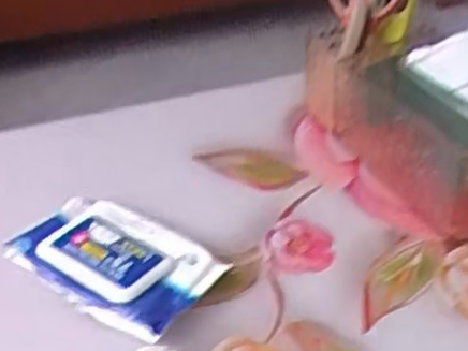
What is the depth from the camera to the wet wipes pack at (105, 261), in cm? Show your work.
Edges: (5, 242), (231, 266)
Actual size across the view ≈ 17.2 cm
Apparent size = √((231 - 5)² + (266 - 242)²) = 227 px
Focal length ≈ 760 px
Distance from the camera = focal length × actual size / apparent size = 760 × 17.2 / 227 = 57.6 cm
